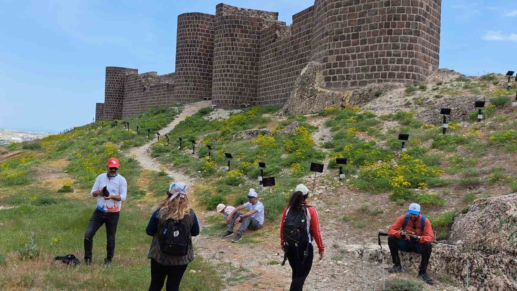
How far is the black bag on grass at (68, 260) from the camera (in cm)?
655.5
